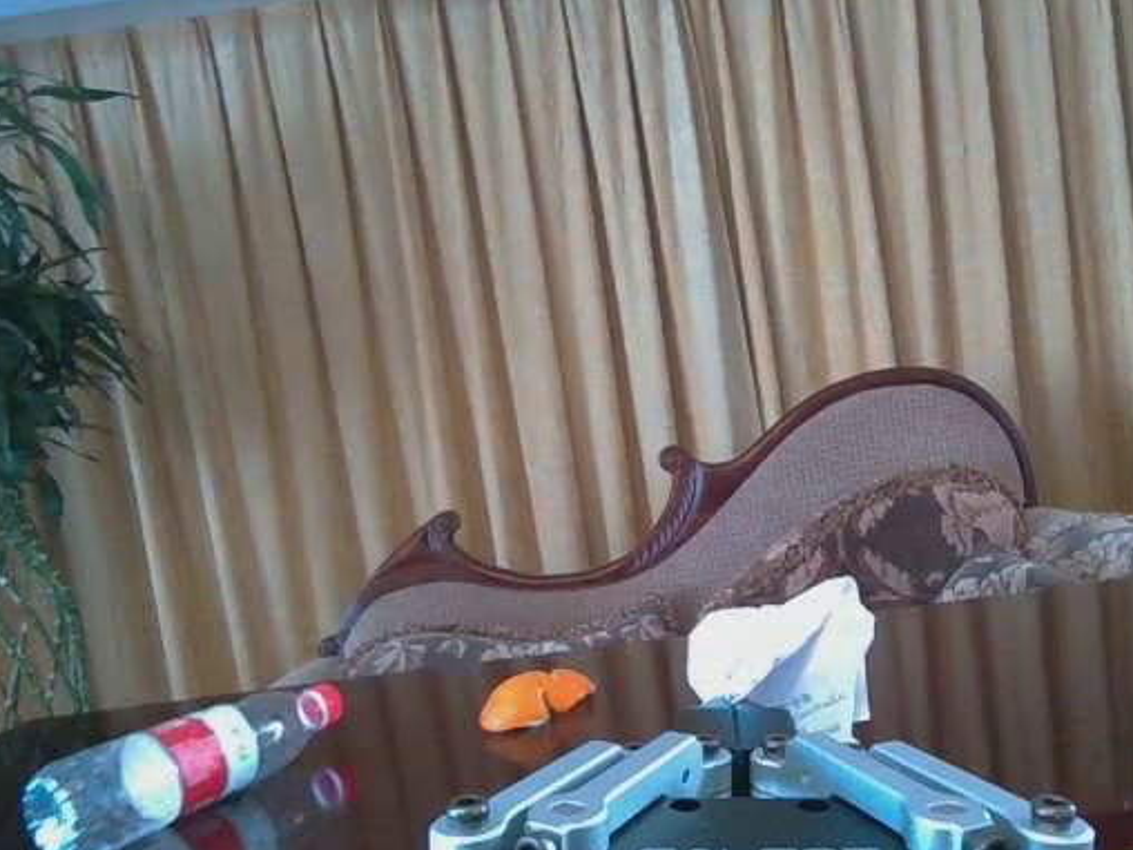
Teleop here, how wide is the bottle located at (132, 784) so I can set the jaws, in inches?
Around 2.4 inches across.
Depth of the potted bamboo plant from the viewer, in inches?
I'd say 78.9 inches.
